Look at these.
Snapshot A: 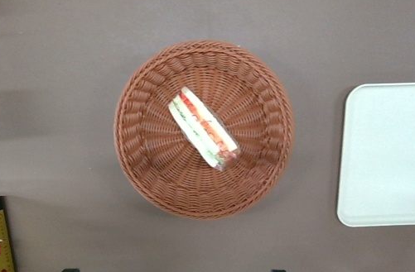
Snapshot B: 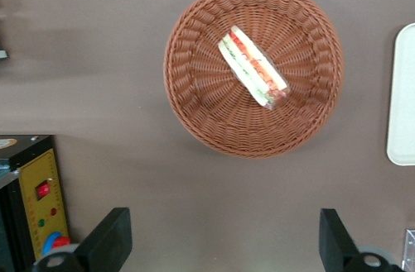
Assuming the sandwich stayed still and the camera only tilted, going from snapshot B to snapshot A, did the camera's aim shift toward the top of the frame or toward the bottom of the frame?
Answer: Toward the top of the frame
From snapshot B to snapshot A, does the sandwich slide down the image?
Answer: Yes
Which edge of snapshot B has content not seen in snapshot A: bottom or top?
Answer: Bottom
